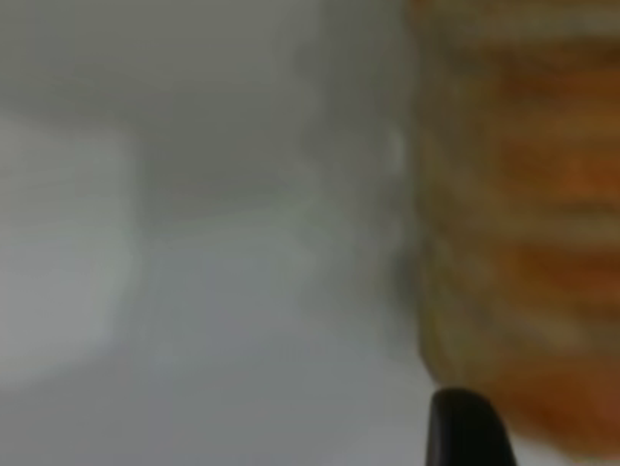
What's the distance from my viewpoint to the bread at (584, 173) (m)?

Its depth is about 0.146 m.

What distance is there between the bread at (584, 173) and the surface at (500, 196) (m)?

Approximately 0.014 m.

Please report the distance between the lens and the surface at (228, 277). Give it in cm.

Roughly 18.6 cm.

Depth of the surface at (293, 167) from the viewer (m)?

It's about 0.186 m away.

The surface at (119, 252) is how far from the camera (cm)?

It's about 18.2 cm away.

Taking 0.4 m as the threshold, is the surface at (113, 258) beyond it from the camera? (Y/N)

N

